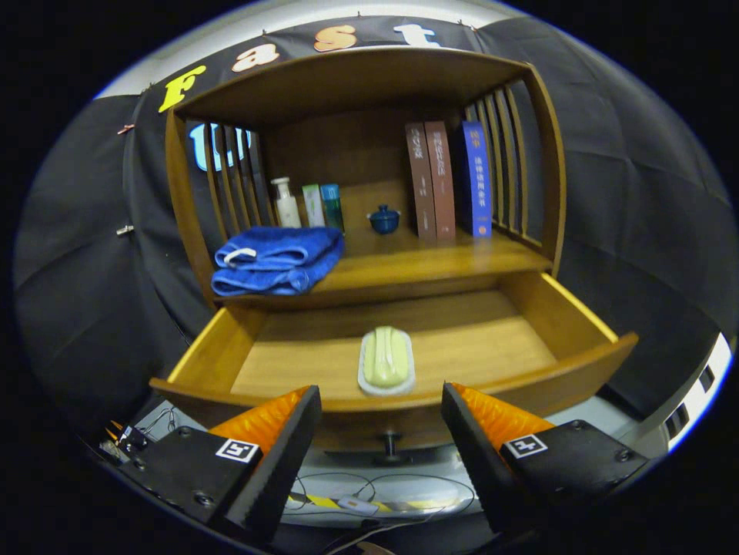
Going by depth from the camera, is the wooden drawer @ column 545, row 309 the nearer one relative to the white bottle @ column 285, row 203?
yes

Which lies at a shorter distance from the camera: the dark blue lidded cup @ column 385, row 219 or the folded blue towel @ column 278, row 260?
the folded blue towel

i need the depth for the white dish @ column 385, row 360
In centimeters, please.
30.8 centimeters

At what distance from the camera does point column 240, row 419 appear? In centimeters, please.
8.7 centimeters

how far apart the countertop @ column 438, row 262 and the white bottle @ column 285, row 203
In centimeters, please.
35.3 centimeters

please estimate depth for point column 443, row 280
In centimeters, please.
31.6 centimeters

